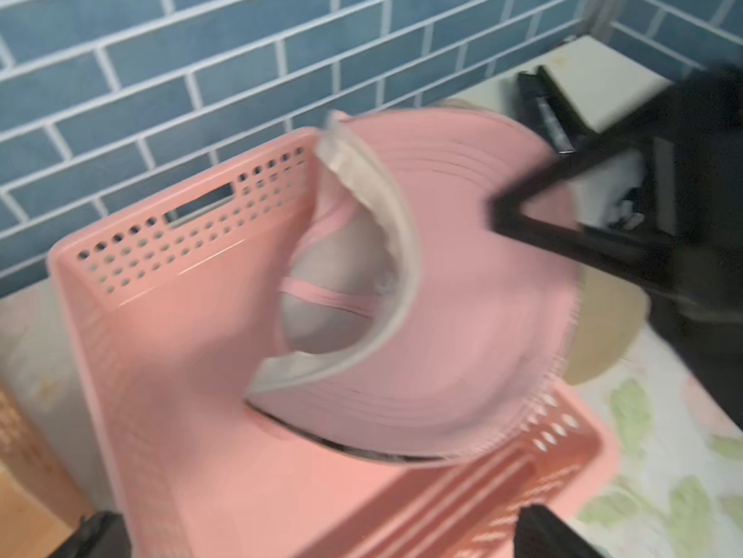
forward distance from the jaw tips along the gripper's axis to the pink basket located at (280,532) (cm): 12
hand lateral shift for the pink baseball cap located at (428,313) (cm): right: 5
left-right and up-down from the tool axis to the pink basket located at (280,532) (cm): left: 3, down: 19
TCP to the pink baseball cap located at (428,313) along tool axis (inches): 4
